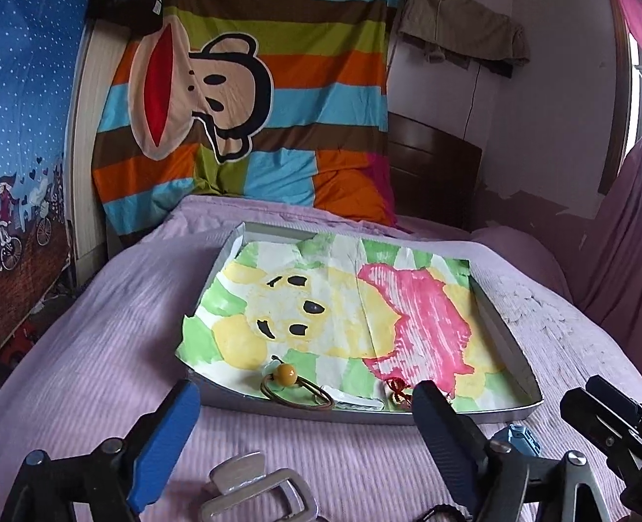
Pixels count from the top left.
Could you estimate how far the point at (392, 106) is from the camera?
1.46m
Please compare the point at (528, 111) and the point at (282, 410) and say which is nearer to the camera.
The point at (282, 410)
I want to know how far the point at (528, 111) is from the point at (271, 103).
1.35m
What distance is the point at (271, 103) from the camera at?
1.24m
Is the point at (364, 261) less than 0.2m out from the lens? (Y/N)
N
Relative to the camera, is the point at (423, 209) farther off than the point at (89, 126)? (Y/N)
Y
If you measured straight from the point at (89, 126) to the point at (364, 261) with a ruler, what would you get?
1.19m
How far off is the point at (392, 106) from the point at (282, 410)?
1.64m
